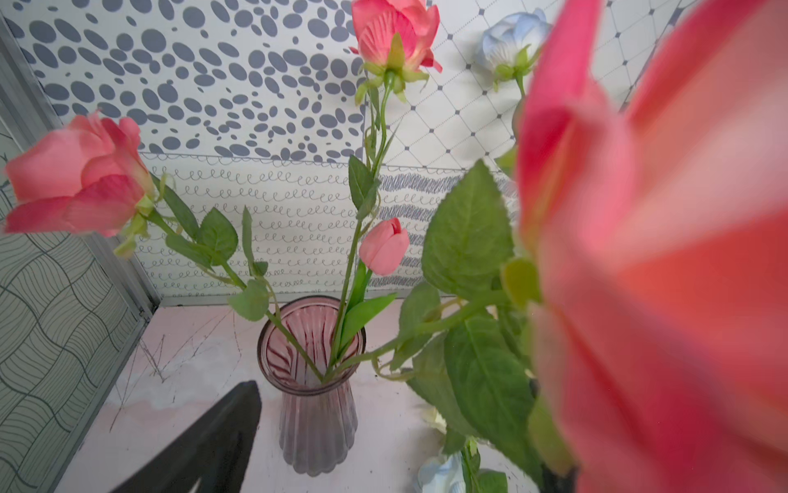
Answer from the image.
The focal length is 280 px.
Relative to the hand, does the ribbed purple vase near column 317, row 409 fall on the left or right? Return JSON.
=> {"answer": "left"}
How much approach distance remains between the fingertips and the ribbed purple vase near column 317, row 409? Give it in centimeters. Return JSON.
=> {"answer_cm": 11.1}
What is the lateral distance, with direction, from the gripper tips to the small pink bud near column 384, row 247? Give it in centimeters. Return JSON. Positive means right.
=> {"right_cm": -0.3}
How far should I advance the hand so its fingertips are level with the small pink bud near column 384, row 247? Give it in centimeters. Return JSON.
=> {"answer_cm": 13.6}
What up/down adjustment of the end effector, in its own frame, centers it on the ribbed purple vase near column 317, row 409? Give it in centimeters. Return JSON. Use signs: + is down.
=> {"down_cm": 17.6}
